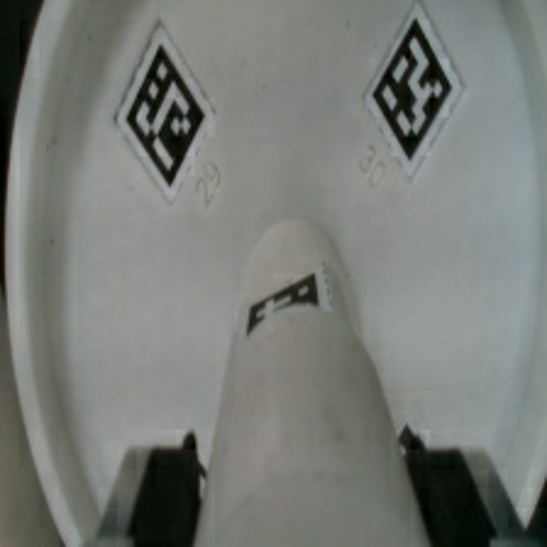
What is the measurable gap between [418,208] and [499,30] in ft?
0.14

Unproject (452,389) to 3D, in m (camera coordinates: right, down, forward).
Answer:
(0.070, 0.027, 0.155)

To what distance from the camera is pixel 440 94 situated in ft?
0.45

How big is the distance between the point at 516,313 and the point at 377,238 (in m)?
0.06

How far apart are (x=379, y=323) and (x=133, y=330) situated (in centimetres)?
9.6

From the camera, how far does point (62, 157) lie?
139mm

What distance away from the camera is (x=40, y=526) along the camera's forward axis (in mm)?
155

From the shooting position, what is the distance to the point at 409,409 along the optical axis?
15.6 centimetres

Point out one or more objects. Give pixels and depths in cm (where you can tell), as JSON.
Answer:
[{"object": "disc", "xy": [269, 123], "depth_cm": 13.9}, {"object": "leg", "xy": [306, 367]}]

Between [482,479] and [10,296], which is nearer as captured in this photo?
[482,479]

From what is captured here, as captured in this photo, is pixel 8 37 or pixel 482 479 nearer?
pixel 482 479

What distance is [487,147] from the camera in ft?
0.46

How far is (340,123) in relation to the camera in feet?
0.46

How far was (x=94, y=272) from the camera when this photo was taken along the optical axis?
146 millimetres

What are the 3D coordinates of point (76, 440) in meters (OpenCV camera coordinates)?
(-0.080, 0.039, 0.155)

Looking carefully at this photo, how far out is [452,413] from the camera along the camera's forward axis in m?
0.16

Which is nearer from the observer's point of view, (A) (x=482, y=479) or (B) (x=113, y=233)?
(A) (x=482, y=479)

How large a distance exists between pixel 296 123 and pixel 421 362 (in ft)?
0.24
